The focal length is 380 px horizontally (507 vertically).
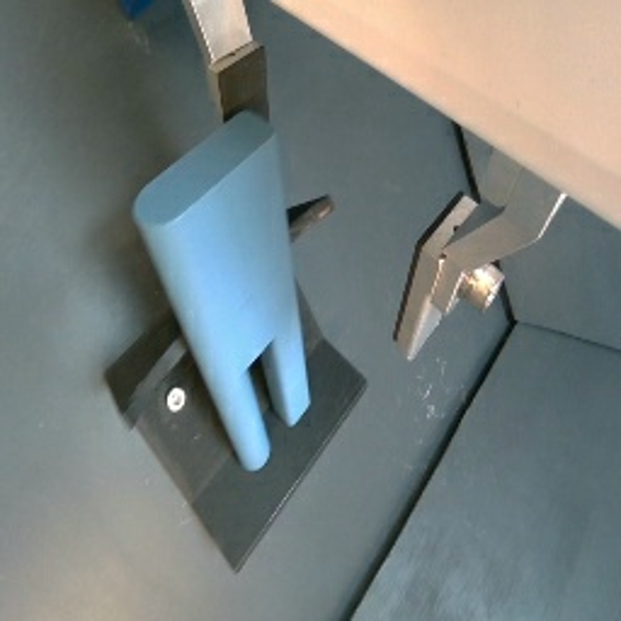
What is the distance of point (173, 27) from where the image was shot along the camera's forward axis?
0.218m

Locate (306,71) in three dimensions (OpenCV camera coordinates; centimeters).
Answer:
(0.2, -12.7, 26.8)

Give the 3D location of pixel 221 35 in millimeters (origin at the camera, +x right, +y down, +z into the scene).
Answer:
(-30, -75, 137)

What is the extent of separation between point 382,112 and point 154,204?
0.781ft

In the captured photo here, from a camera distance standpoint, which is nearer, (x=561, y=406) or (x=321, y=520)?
(x=321, y=520)

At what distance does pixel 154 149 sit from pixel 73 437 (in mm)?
126

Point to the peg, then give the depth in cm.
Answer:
[231, 272], 14.3 cm

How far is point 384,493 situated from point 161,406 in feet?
0.656

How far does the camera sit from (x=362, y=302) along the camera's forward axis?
0.988ft

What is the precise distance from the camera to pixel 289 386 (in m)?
0.217

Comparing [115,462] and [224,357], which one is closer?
[224,357]

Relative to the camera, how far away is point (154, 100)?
0.702 ft

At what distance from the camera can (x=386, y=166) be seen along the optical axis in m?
0.311

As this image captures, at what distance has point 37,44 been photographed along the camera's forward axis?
0.605 ft

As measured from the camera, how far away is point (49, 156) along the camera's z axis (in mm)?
189

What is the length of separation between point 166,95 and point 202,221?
12.7 centimetres

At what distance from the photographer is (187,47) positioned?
0.223 metres

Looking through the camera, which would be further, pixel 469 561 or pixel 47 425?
pixel 469 561

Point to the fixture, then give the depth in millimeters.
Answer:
(224, 462), 235 millimeters
